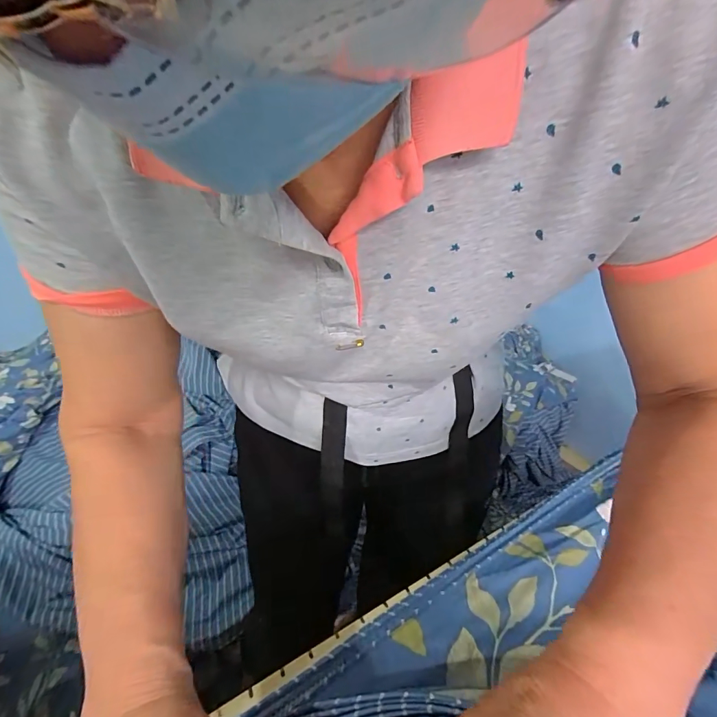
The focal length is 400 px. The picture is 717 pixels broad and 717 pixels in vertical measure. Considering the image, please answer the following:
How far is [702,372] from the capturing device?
23.4 centimetres

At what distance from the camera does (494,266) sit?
23.2cm

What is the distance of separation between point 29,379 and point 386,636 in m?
1.025

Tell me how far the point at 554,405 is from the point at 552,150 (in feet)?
4.160

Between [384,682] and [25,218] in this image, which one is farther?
[384,682]

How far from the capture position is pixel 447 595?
0.362m

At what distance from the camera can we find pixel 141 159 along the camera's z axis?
0.602ft

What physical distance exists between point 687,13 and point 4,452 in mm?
1216

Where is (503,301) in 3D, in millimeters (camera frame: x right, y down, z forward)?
(89, -35, 245)

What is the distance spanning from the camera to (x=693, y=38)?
157mm

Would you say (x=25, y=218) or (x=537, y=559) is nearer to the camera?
(x=25, y=218)

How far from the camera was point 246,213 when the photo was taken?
0.188 meters

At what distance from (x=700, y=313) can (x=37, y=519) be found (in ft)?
3.429

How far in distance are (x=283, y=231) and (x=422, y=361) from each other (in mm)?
136

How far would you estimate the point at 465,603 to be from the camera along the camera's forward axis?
1.162ft

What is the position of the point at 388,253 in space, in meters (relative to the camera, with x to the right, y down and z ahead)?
(0.016, -0.056, 0.214)

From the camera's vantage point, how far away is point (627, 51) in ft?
0.536

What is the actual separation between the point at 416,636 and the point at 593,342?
1727 mm

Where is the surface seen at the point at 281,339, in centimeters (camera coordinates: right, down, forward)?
(-5.1, -1.2, 26.3)

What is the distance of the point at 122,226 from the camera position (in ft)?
0.705

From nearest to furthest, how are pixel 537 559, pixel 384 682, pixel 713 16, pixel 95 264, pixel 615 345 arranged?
pixel 713 16, pixel 95 264, pixel 384 682, pixel 537 559, pixel 615 345

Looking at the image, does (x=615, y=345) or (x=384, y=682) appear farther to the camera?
(x=615, y=345)

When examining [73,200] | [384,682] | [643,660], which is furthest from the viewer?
[384,682]
